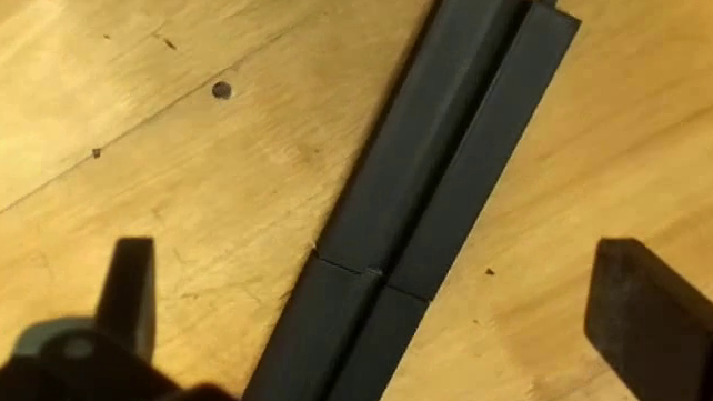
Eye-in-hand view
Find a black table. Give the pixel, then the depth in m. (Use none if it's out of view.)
none
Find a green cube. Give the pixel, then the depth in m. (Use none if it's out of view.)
none
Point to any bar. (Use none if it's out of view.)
(441, 139)
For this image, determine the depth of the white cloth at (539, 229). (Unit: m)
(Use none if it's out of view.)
none
